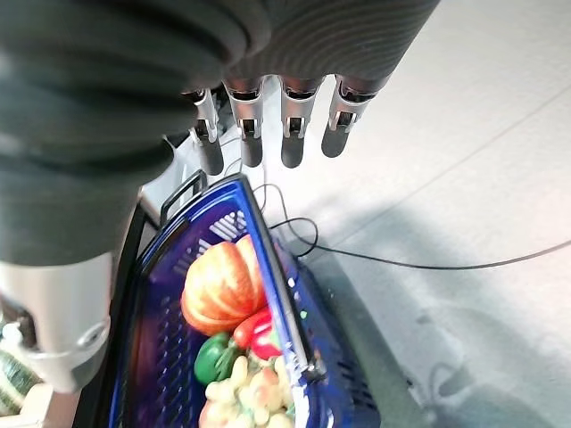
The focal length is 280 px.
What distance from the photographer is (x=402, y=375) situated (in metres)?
0.543

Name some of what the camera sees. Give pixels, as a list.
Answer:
- basket (277,295)

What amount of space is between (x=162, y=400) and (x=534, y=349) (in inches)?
23.46

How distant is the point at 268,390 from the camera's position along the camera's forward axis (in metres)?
0.391

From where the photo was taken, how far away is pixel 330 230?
2.731 ft

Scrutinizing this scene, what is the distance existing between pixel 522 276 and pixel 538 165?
0.265 meters

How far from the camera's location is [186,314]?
533mm

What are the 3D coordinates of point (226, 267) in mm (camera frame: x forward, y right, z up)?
(505, -77, -70)

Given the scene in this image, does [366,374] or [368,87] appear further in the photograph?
[366,374]

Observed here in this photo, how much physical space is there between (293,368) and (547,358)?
465 millimetres

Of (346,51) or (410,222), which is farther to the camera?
(410,222)

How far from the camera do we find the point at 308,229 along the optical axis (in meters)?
0.873

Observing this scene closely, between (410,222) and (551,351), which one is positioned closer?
(551,351)

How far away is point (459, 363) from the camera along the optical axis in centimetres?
50.3

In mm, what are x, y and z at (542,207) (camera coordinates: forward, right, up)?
(559, 541, 43)

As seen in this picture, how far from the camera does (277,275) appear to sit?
0.311 m

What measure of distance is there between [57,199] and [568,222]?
2.481 ft

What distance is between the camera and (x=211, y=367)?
486mm
